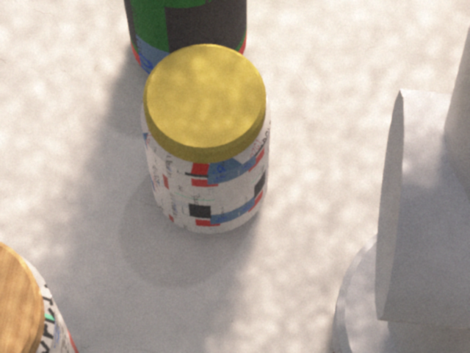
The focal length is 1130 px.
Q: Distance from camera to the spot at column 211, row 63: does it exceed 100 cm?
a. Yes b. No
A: b
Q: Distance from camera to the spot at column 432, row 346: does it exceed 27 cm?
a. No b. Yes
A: b
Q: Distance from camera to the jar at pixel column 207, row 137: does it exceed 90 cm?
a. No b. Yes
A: a
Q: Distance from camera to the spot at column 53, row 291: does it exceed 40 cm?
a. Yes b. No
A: a
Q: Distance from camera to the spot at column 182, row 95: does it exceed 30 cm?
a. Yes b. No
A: a
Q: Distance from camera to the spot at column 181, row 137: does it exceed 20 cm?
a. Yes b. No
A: a
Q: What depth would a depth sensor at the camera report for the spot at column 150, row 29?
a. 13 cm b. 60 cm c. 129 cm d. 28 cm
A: b
